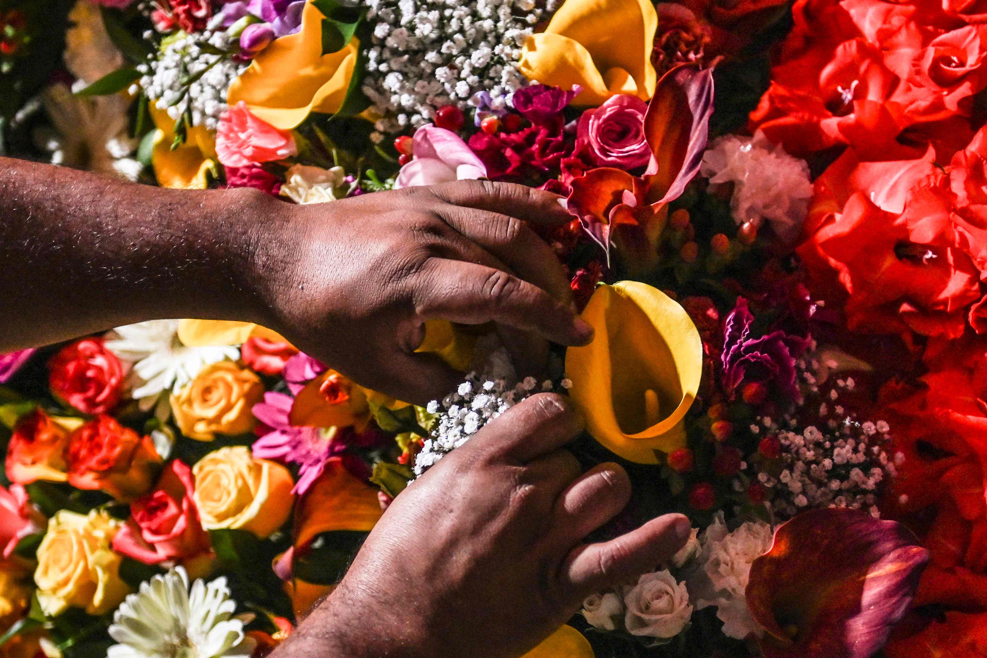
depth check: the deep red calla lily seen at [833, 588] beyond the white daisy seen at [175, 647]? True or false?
false

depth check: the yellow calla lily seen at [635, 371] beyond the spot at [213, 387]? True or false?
false

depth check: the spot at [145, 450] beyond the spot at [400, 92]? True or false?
true

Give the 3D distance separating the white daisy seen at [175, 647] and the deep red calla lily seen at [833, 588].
My estimate is 15 inches.

